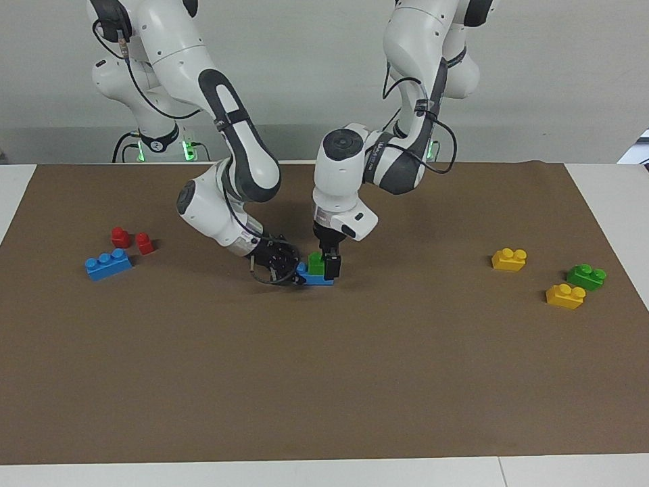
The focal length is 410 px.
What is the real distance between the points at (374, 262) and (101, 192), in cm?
77.6
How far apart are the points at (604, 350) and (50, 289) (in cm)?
127.2
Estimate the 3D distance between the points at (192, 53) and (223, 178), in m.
0.231
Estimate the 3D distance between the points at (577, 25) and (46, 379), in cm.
208.6
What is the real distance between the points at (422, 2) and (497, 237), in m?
0.627
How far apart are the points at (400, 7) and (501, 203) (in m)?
0.647
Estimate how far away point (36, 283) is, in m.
0.990
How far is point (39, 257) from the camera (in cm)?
103.1
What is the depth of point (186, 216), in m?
0.804
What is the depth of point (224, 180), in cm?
81.3
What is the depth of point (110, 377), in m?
0.865
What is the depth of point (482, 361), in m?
0.896
